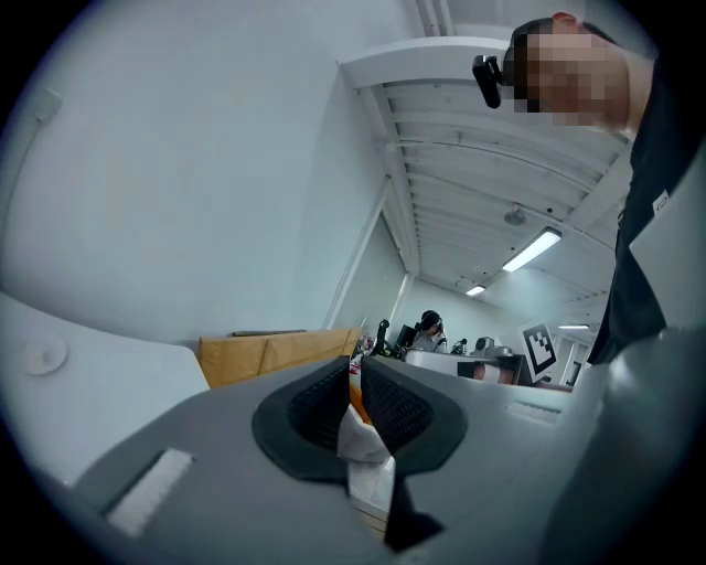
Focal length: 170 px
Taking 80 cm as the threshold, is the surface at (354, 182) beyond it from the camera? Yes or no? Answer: Yes
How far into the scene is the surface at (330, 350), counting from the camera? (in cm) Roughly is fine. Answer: 170
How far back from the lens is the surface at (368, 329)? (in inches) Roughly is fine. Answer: 141
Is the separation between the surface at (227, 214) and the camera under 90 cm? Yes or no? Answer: Yes
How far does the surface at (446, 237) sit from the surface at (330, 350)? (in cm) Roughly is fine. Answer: 264
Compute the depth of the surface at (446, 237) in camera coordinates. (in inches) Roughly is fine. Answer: 107
